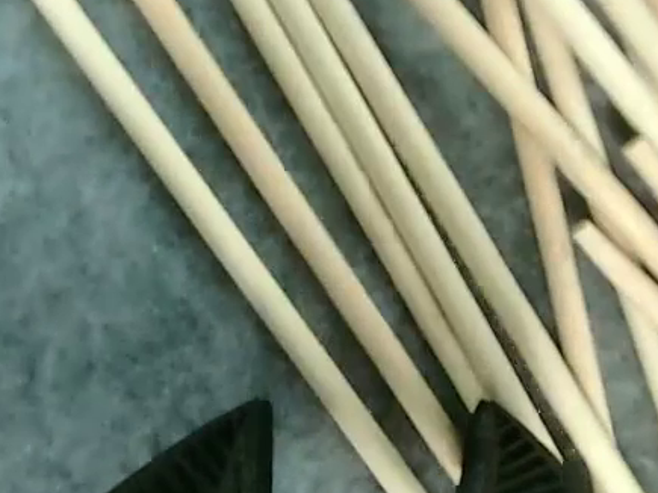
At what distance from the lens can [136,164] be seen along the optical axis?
117 mm

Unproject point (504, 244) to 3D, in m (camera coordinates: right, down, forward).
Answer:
(0.032, 0.000, 0.125)

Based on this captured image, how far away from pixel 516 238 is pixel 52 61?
8.6 cm

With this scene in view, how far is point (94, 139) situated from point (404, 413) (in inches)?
2.84

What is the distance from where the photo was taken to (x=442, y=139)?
0.408 ft

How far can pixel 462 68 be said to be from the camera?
12.5 cm

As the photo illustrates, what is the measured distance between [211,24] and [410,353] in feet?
0.220

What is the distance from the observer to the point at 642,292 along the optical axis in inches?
4.85

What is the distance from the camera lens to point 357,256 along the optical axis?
12.2cm

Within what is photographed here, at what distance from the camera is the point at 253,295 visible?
116 mm

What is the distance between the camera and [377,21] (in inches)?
4.87

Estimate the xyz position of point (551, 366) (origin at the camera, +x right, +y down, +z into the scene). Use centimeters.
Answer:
(4.0, 2.2, 12.3)

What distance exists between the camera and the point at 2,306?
11.3cm

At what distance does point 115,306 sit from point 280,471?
4.1 cm

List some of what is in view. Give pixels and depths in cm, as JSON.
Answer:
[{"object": "chopsticks", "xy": [395, 201], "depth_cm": 12.0}]
